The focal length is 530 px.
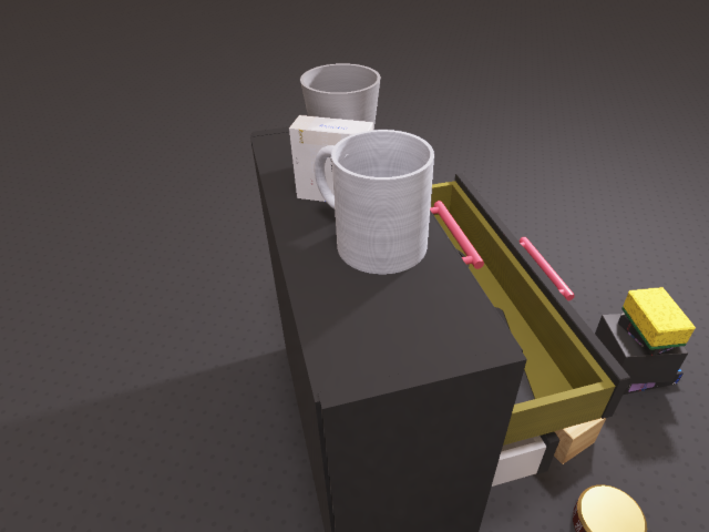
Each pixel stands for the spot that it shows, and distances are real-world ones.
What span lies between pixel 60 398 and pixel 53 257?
1.337ft

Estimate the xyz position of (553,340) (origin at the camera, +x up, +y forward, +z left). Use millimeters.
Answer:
(-82, 577, -219)

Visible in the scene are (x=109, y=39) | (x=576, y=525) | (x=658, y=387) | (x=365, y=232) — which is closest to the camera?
(x=365, y=232)

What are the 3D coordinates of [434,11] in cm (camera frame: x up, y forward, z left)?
(123.2, 255.9, -39.1)

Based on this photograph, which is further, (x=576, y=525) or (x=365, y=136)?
(x=576, y=525)

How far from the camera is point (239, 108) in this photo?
174.8 cm

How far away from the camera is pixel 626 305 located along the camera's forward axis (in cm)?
81.5

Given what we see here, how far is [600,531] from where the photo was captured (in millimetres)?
658

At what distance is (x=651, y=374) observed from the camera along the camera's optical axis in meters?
0.818

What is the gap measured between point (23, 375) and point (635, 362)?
1003 mm

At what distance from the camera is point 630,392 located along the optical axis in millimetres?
854

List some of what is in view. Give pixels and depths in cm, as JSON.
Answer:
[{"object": "sponge", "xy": [657, 318], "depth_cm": 75.9}, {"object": "mug", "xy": [379, 205], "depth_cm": 41.9}]

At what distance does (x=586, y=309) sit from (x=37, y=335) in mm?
1030

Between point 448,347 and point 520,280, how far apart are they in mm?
264

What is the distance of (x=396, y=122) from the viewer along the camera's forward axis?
5.382ft

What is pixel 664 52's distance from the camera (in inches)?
81.21

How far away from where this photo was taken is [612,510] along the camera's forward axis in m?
0.678

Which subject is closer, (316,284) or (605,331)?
(316,284)
